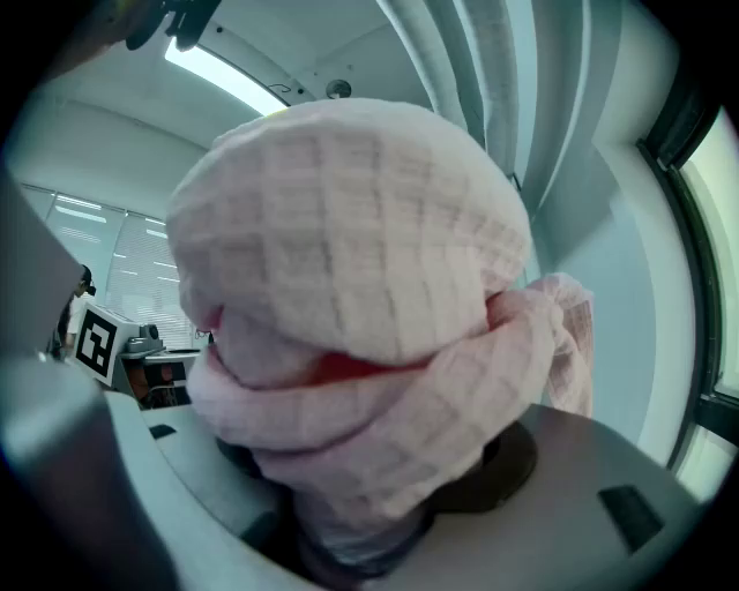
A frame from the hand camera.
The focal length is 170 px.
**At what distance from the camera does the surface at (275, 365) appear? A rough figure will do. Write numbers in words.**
Three inches

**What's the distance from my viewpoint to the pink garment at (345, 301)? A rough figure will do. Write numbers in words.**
Three inches

